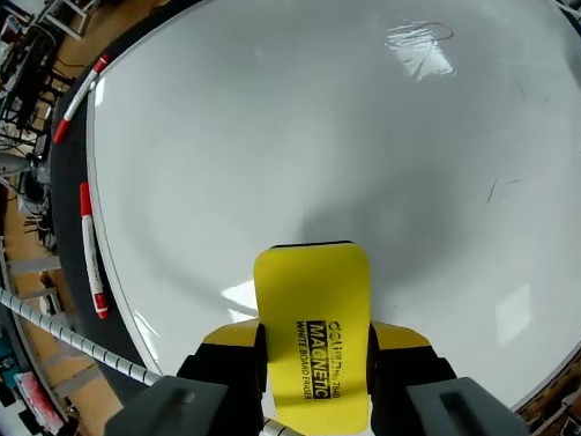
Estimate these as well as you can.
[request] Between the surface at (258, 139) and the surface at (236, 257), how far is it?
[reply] 86 millimeters
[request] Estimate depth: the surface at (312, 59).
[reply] 165 millimeters
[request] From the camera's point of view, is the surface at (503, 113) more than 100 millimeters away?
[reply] yes
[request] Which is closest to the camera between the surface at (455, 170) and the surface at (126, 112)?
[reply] the surface at (455, 170)
